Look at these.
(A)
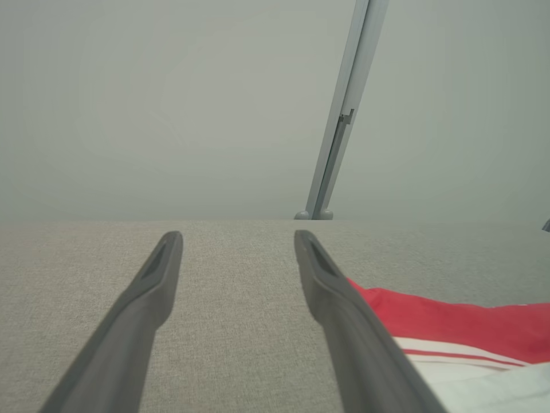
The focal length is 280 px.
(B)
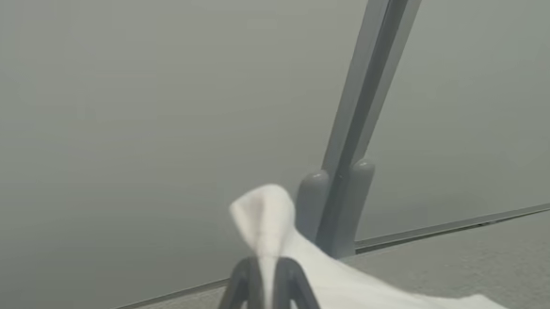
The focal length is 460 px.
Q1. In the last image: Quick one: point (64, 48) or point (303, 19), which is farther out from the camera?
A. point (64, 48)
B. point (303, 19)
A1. B.

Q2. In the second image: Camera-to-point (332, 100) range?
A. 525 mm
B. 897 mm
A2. A.

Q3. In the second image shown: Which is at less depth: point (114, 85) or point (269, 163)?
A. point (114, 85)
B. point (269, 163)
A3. A.

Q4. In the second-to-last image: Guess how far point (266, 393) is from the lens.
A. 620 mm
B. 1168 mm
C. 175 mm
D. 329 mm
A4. C.

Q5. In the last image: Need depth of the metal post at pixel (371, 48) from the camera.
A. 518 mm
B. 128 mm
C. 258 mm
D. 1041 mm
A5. A.

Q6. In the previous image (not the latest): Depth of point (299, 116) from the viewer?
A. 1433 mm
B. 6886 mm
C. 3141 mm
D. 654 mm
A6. D.

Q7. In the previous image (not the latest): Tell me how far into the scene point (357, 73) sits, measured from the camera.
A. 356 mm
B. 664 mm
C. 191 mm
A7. B.

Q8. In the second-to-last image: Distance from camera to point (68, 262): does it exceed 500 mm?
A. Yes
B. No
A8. B.

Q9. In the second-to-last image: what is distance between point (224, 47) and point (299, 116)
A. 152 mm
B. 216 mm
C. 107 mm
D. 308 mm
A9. B.

